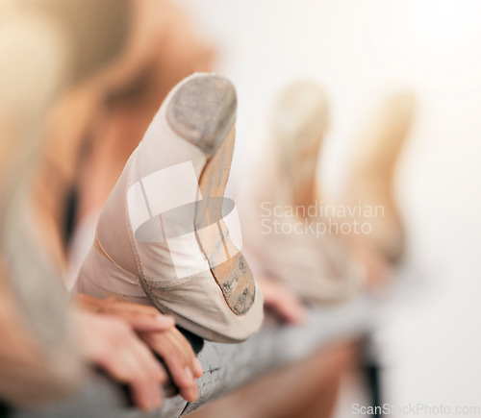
range to the satin ballet slipper at x=179, y=220: 62.2 cm.
the spot at x=19, y=322 z-depth: 49.3 cm.
the spot at x=7, y=298 z-depth: 49.2 cm.
the spot at x=180, y=358 camera depth: 60.9 cm.
